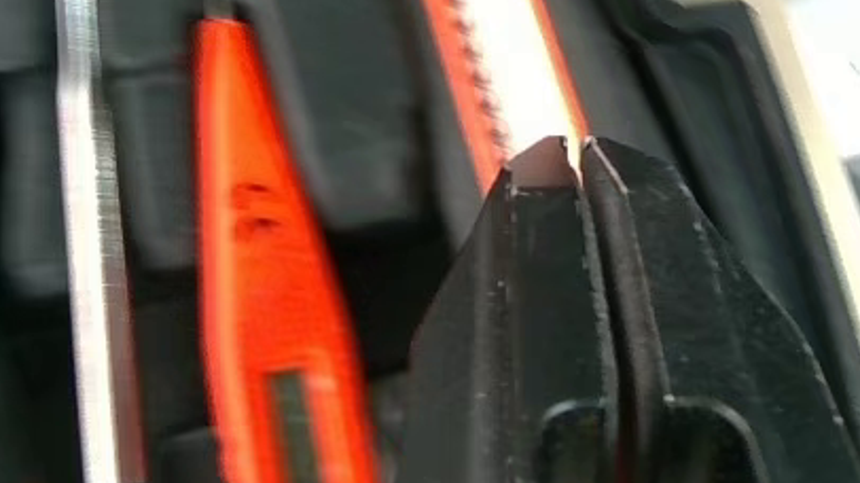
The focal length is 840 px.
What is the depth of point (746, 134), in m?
0.129
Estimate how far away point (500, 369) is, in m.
0.061
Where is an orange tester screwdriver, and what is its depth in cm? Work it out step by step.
Location: (253, 291)
Endpoints: (199, 274), (326, 251)
Apparent size = √((326 - 199)² + (274 - 251)²) = 129 px
Real size ≈ 1.7 cm
Distance = focal length · real size / apparent size = 840 · 1.7 / 129 = 11.1 cm
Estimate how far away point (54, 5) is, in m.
0.120
